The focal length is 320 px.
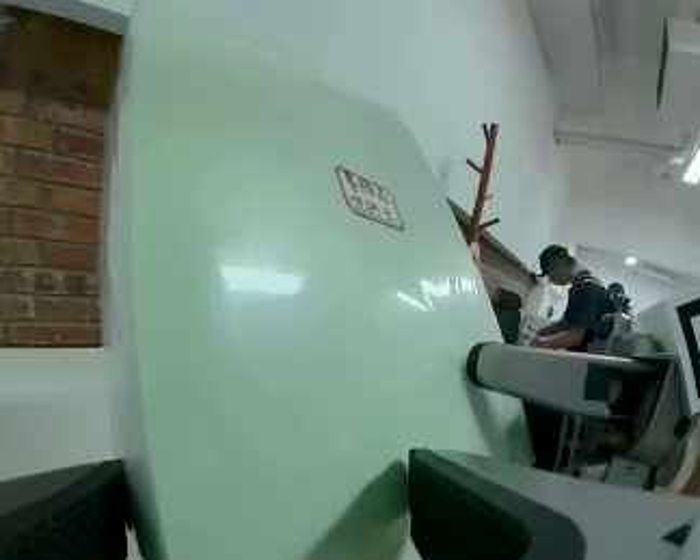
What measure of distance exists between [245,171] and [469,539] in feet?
0.398

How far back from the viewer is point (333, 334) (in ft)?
0.338

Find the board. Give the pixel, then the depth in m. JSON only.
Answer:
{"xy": [281, 323], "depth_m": 0.093}

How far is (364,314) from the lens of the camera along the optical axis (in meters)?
0.115

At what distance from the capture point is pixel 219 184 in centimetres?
9.5

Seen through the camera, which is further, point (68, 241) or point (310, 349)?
point (68, 241)

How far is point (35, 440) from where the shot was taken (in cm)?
28.2

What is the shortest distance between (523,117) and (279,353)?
2.616m

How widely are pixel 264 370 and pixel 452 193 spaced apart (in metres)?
1.458

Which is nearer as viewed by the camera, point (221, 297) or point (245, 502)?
point (245, 502)

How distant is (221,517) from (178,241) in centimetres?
7.0

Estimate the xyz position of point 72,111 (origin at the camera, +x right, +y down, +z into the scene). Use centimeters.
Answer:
(-49.8, -33.9, 43.9)

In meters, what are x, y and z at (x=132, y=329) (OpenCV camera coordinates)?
(-0.049, 0.011, 0.062)

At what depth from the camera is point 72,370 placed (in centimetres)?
45.3

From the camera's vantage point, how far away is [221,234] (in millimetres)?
90

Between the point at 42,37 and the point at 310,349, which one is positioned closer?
the point at 310,349

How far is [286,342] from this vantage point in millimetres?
91

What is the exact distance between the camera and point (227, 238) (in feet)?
0.298
